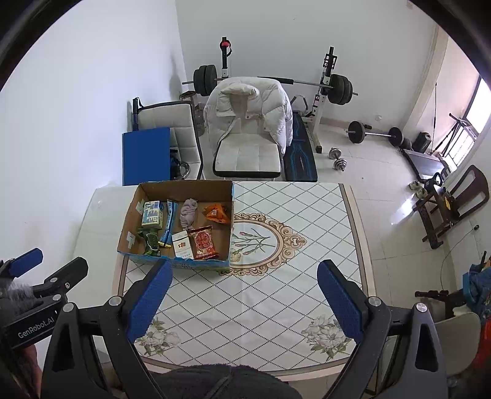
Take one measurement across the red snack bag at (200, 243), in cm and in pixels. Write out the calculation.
Physical span ~ 6.1 cm
Endpoints: (192, 246), (212, 241)
Apparent span = sqrt((212 - 192)**2 + (246 - 241)**2) = 21 px
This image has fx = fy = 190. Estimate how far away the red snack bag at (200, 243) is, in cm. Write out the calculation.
Depth = focal length * physical span / apparent span = 190 * 6.1 / 21 = 55.2 cm
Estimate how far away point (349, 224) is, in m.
0.615
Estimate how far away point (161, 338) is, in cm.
42.5
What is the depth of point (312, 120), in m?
1.930
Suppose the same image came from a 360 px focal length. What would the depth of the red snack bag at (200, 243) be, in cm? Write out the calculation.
Depth = focal length * physical span / apparent span = 360 * 6.1 / 21 = 104.6 cm
